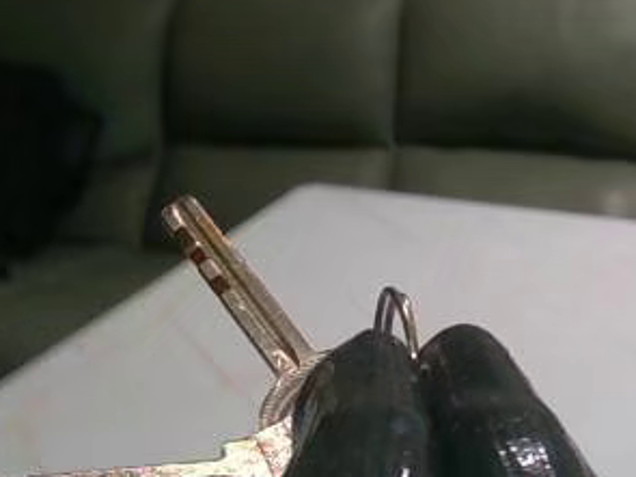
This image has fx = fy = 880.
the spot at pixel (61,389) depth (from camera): 18.8in
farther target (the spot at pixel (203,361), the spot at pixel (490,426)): the spot at pixel (203,361)
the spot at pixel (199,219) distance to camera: 5.4in
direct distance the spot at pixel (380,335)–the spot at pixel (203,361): 16.3in
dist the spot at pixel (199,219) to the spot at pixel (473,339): 2.3in
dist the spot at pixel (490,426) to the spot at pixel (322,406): 0.6in
